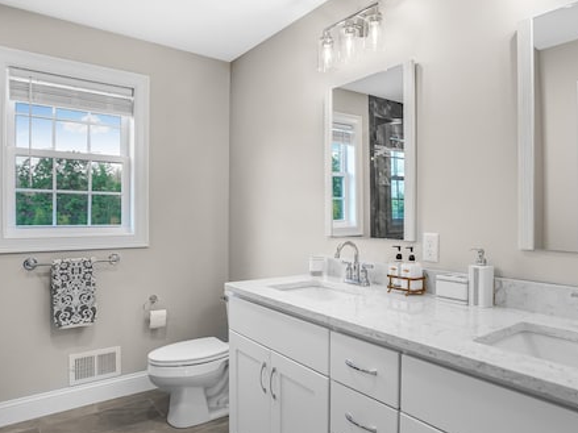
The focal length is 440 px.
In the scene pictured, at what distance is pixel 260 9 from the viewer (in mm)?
2707

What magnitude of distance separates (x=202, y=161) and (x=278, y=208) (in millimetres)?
865

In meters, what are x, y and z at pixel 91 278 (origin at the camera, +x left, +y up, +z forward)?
(1.28, -0.41, 2.95)

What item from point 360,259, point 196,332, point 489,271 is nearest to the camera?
point 489,271

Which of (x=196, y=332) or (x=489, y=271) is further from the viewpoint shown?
(x=196, y=332)

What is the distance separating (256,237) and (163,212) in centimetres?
71

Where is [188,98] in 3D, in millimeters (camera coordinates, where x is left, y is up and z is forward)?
(756, 906, 3434)

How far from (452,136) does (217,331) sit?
249cm

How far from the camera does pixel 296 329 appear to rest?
1706 mm

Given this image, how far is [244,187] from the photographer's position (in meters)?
3.42

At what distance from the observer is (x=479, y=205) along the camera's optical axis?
1715 millimetres

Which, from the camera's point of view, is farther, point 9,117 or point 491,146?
point 9,117

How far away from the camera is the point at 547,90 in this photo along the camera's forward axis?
150 centimetres

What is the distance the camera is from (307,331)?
1645mm

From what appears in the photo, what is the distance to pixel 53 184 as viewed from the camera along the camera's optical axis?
9.93ft

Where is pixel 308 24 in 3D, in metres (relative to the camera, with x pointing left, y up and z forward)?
(-0.13, 1.18, 2.71)

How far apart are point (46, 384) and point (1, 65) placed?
78.8 inches

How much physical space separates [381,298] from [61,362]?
2262mm

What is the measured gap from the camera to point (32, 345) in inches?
113

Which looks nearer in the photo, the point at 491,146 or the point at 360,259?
the point at 491,146

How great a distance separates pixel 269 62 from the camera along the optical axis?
3.11 metres

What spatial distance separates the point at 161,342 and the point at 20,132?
1.70 meters

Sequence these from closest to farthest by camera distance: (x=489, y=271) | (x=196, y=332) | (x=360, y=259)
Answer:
(x=489, y=271) → (x=360, y=259) → (x=196, y=332)
